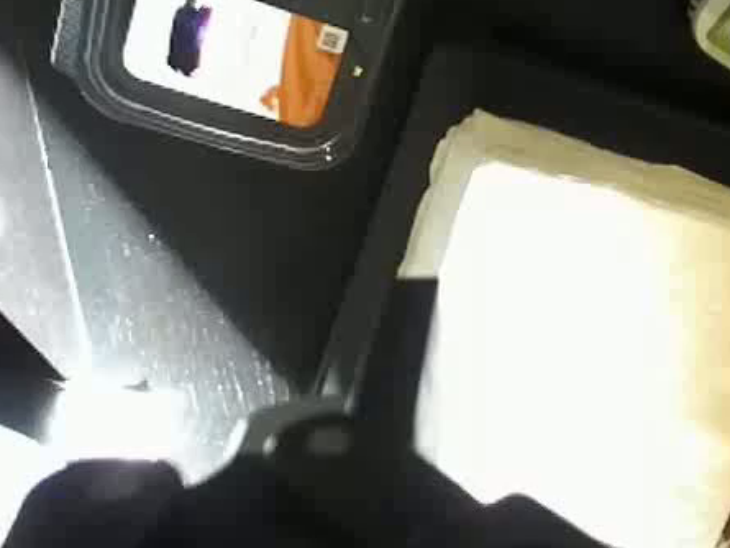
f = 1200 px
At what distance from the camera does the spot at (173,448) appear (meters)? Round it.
0.66
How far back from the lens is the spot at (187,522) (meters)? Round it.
0.11
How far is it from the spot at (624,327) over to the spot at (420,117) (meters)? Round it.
0.13
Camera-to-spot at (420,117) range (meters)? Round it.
0.52
